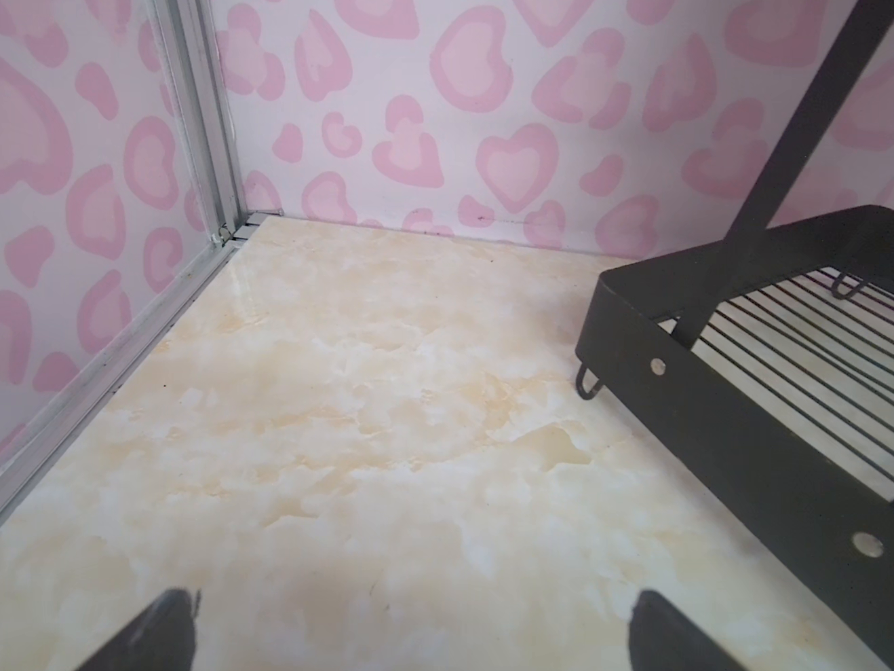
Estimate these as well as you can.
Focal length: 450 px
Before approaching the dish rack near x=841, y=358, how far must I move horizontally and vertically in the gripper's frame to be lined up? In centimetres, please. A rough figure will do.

Right: 29 centimetres, down: 5 centimetres

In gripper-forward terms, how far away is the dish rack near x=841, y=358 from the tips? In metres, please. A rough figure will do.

0.21 metres

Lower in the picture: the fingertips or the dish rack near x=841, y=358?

The fingertips

